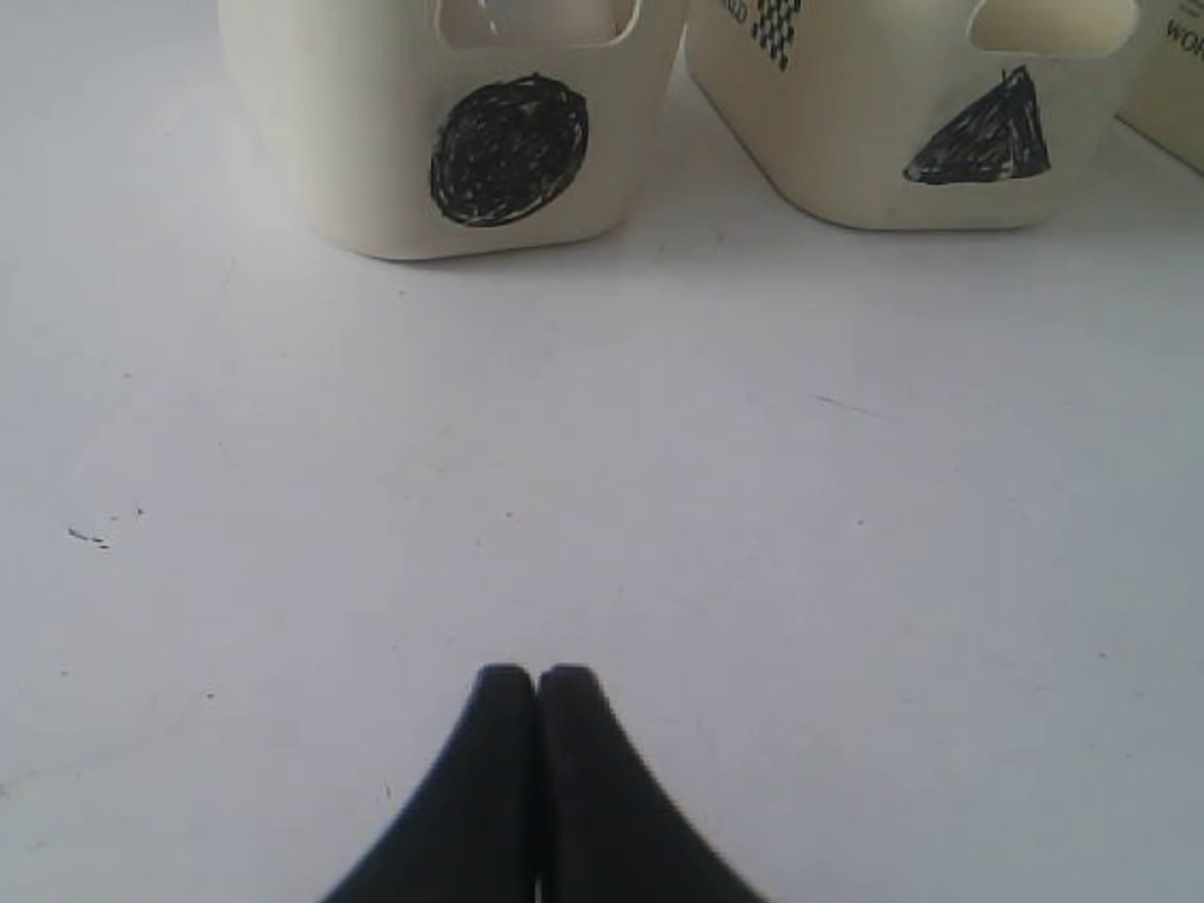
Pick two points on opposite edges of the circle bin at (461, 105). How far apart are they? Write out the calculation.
True span ≈ 18.4 cm
Edge pixels: (260, 129), (652, 129)
Apparent span = 652 − 260 = 392 px
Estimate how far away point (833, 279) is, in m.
0.517
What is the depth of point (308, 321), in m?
0.437
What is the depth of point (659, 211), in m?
0.552
